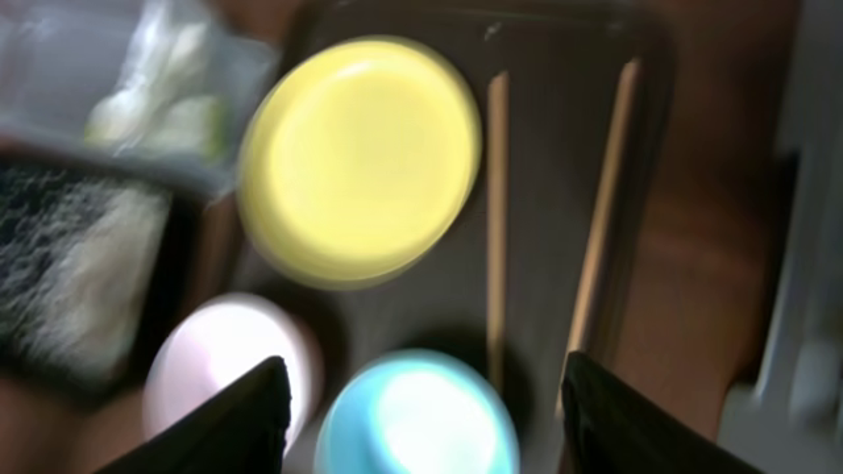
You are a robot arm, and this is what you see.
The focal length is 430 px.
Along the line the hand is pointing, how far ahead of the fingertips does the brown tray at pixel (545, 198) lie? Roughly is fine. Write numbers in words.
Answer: Eight inches
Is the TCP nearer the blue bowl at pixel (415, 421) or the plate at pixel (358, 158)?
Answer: The blue bowl
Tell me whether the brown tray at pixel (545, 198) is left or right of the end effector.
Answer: Right
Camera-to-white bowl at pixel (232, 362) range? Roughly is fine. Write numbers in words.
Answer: Thirteen inches
